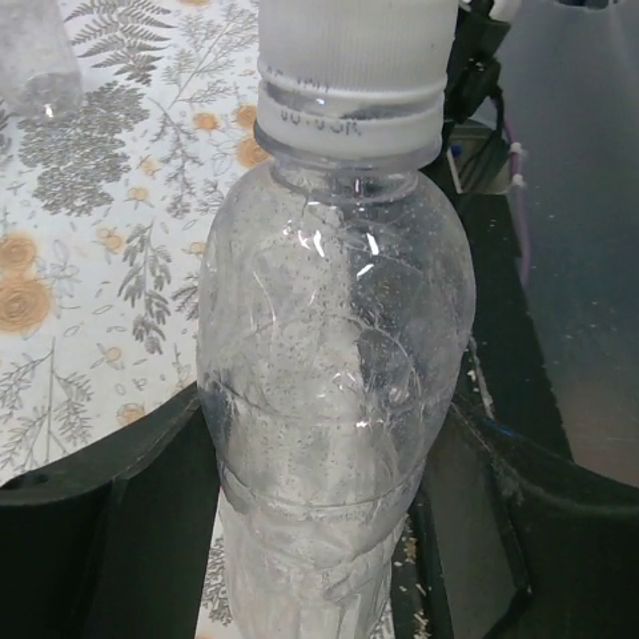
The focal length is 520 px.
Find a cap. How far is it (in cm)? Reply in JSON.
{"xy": [354, 69], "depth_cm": 7.2}
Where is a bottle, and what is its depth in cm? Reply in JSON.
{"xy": [336, 280], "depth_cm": 9.1}
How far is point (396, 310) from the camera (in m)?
0.095
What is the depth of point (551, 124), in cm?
50.9
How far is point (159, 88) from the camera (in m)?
0.455
